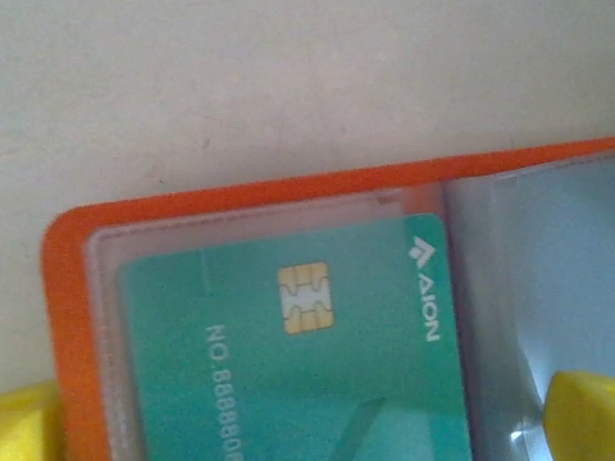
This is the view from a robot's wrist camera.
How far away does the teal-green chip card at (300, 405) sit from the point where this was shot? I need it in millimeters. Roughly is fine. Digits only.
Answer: 80
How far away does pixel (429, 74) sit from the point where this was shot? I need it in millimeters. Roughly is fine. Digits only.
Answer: 100
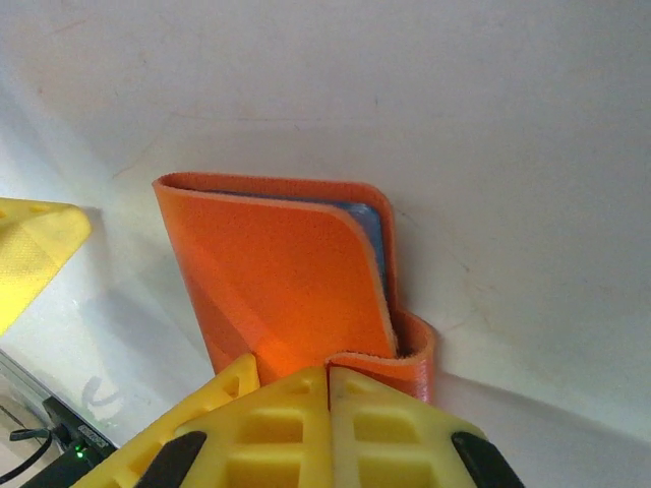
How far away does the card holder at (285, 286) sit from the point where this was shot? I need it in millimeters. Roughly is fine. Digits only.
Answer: 95
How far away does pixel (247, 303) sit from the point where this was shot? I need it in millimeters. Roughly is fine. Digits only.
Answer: 107
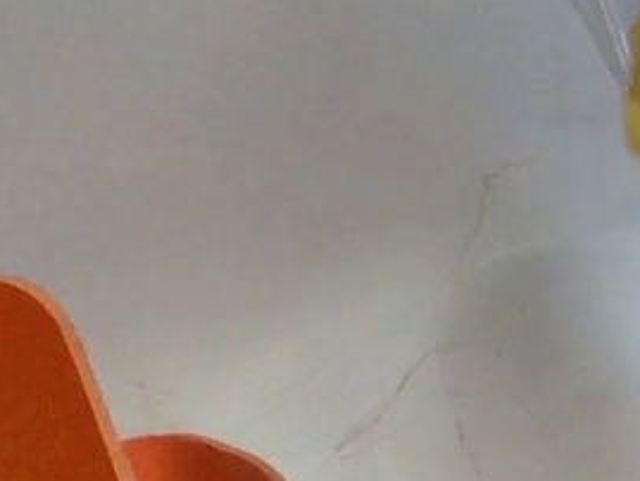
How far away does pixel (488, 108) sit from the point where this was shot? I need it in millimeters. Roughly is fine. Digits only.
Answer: 239
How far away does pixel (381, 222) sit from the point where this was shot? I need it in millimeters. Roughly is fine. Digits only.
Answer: 208
